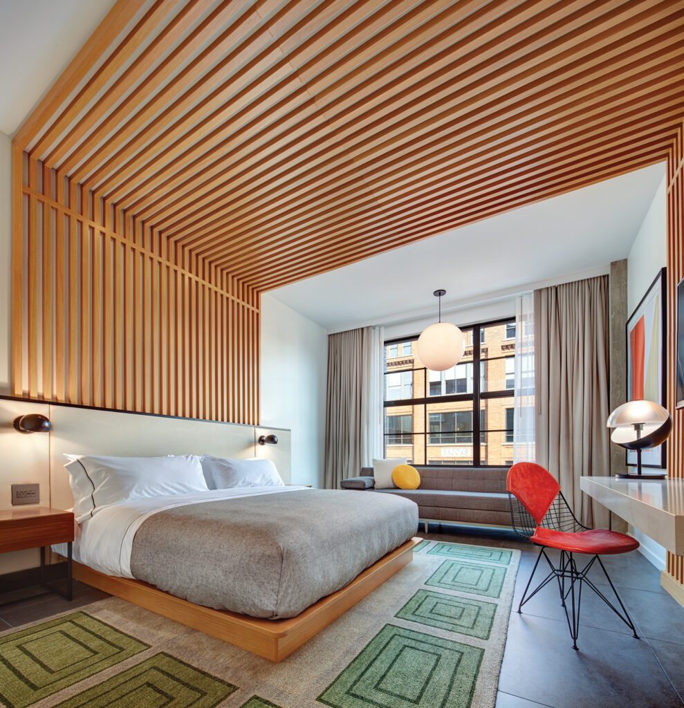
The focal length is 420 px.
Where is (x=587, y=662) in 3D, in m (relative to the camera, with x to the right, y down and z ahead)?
(1.08, 1.35, 1.86)

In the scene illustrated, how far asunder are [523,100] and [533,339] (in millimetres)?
3294

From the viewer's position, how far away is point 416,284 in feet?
17.5

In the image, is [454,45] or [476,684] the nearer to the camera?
[476,684]

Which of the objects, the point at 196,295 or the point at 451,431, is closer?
the point at 196,295

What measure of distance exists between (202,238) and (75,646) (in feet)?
10.9

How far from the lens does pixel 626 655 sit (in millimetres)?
1920

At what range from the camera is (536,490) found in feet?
9.11

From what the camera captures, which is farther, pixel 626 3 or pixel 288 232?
pixel 288 232

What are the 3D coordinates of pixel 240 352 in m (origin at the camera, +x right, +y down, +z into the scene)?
(-1.18, -0.01, 4.95)

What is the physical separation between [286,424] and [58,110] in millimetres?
4247

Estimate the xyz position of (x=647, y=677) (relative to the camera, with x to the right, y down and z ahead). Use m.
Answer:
(1.25, 1.32, 1.74)

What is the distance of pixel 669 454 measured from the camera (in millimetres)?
2682

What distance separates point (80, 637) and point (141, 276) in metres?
2.81

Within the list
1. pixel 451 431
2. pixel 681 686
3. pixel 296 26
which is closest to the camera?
pixel 681 686

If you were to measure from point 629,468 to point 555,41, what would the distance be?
3.69 meters

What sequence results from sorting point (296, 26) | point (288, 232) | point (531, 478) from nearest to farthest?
point (296, 26) → point (531, 478) → point (288, 232)

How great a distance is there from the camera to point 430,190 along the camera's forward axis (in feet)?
10.8

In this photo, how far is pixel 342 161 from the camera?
3023mm

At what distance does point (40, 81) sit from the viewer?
2.61 metres

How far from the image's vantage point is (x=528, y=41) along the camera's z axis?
212 cm

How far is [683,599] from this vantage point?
2.42 meters

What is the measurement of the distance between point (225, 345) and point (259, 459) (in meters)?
1.32
